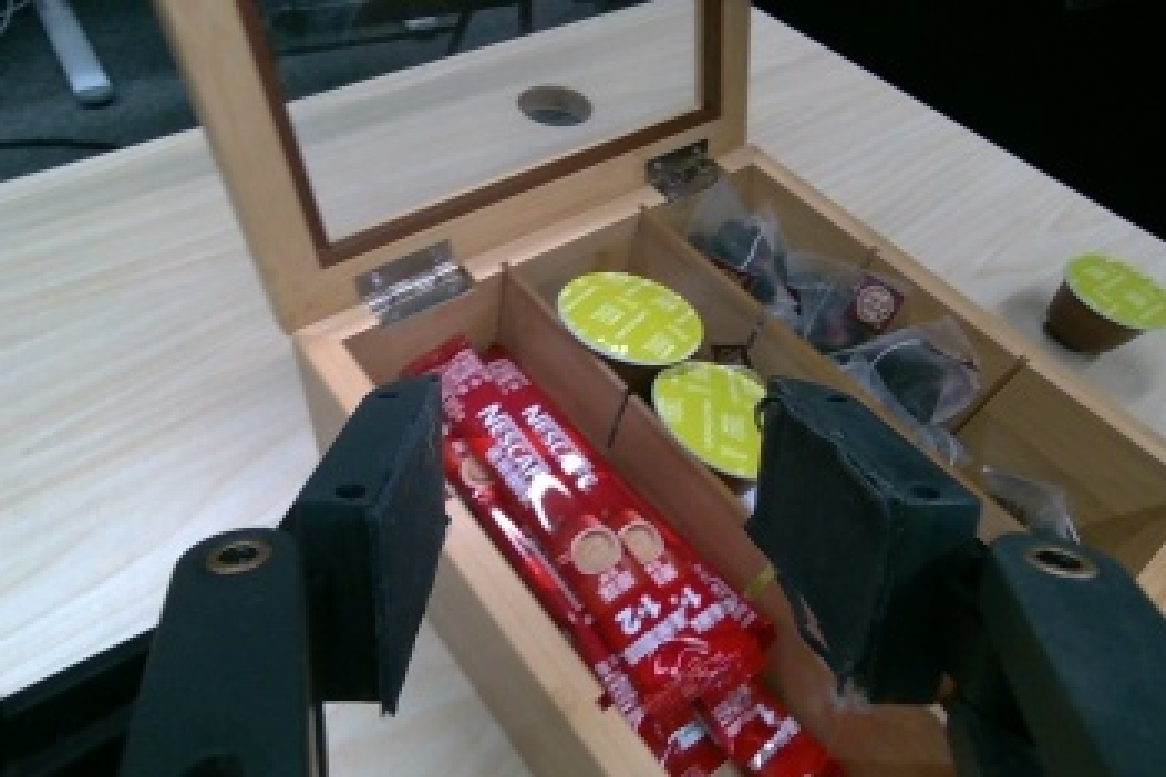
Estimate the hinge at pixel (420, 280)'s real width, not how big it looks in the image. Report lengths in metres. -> 0.019
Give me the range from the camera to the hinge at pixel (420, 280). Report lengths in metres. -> 0.257
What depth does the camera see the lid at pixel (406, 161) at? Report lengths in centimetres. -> 25.1
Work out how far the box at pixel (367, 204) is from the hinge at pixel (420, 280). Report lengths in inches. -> 1.2
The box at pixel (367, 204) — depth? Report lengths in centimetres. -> 24.5
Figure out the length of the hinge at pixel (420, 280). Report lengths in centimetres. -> 3.5
